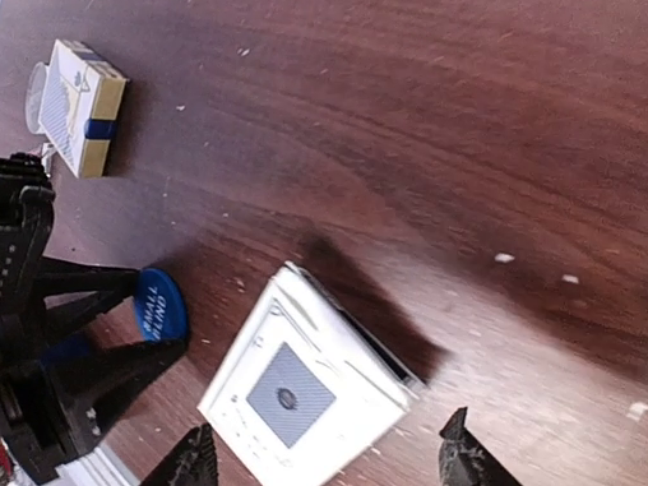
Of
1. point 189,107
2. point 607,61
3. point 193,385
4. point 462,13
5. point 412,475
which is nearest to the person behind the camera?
point 607,61

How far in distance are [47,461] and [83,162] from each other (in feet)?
0.547

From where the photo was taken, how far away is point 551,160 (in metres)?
0.111

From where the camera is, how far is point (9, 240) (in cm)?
10.8

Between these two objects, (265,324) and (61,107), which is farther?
(61,107)

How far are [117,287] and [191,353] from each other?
0.180ft

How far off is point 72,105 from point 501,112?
24.0cm

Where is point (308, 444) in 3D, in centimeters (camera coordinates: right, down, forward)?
(-0.6, 7.6, 15.1)

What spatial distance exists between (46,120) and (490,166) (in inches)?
11.29

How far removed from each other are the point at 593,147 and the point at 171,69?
0.190 m

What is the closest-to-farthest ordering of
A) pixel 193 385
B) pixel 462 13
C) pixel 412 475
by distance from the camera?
pixel 462 13 → pixel 412 475 → pixel 193 385

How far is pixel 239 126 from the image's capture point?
0.175 meters

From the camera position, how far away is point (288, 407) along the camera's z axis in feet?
0.503

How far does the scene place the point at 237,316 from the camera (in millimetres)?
191

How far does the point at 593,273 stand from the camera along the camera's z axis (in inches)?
4.26

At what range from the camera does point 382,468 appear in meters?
0.158

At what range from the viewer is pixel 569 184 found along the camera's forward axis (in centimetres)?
10.9

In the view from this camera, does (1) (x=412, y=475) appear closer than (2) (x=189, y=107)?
Yes

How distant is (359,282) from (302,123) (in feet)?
0.204

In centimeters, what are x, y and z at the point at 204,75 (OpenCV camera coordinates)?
(-5.5, -7.6, 18.4)

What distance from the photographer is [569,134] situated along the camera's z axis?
10.7 centimetres

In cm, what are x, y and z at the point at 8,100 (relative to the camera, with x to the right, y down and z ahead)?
(-34.8, -15.2, 37.0)
